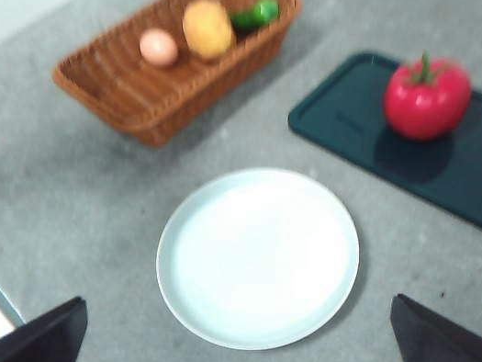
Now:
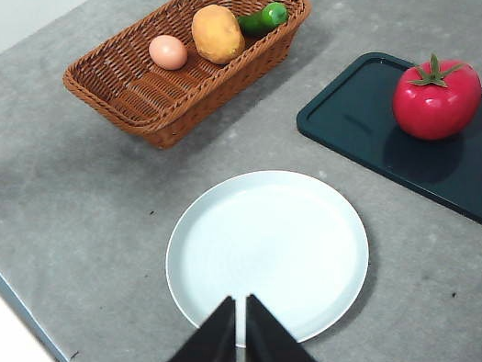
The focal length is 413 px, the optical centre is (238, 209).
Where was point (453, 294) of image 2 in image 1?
[442, 294]
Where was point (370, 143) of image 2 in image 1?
[361, 143]
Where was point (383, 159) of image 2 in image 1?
[374, 159]
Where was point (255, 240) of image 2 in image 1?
[246, 240]
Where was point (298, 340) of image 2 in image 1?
[290, 341]
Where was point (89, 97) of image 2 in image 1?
[79, 95]
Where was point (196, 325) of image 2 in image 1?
[187, 326]
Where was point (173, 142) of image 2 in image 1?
[164, 141]
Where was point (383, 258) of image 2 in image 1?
[373, 258]
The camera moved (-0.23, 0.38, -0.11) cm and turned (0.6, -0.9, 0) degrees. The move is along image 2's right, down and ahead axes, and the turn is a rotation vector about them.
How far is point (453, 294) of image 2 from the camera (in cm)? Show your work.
Same point in image 1: (442, 294)
Lens distortion: small
With the camera's turn undone = (442, 294) rotated by (-0.6, 0.9, 0) degrees = (451, 299)
Disparity in y = 299 - 294 = 5 px, too small to triangulate
Estimated depth ~ 34.4 cm
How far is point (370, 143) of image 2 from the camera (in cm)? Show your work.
Same point in image 1: (361, 143)
Lens distortion: small
With the camera's turn undone = (361, 143) rotated by (-0.6, 0.9, 0) degrees = (368, 147)
Disparity in y = 147 - 143 = 4 px, too small to triangulate
Estimated depth ~ 44.9 cm
